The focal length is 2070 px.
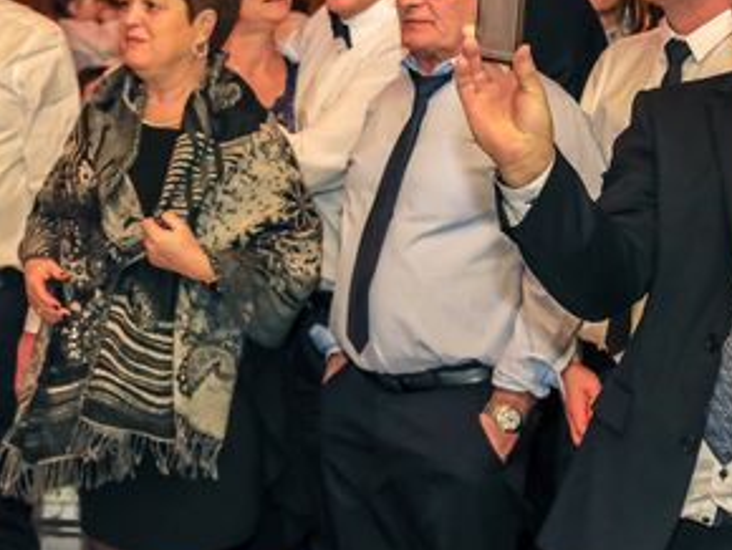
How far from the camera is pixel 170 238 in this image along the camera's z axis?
11.6 ft

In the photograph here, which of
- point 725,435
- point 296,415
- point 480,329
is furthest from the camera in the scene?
point 296,415

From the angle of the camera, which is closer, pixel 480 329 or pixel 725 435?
pixel 725 435

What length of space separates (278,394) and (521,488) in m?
0.54

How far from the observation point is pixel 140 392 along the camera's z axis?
3619 millimetres

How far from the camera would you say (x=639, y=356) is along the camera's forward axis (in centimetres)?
266

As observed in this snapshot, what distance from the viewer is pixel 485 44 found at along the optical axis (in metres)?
2.35

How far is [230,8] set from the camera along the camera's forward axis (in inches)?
149

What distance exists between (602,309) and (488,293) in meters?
0.85

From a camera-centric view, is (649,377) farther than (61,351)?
No

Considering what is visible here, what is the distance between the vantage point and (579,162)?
11.2ft

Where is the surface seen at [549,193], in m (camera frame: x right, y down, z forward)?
(0.21, -0.09, 2.40)

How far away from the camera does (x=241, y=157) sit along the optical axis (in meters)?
3.68

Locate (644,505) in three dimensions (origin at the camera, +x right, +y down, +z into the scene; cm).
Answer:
(35, 29, 260)

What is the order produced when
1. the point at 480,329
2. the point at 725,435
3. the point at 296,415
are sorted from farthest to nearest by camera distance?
the point at 296,415
the point at 480,329
the point at 725,435

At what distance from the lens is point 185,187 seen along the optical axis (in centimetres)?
365

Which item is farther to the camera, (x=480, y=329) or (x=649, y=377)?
(x=480, y=329)

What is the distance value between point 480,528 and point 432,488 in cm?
11

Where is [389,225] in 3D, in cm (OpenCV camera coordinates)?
(4, -8, 349)

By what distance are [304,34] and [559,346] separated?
134cm

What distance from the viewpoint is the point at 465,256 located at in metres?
3.43

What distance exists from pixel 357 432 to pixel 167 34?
792 millimetres

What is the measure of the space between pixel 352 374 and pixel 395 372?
0.45ft
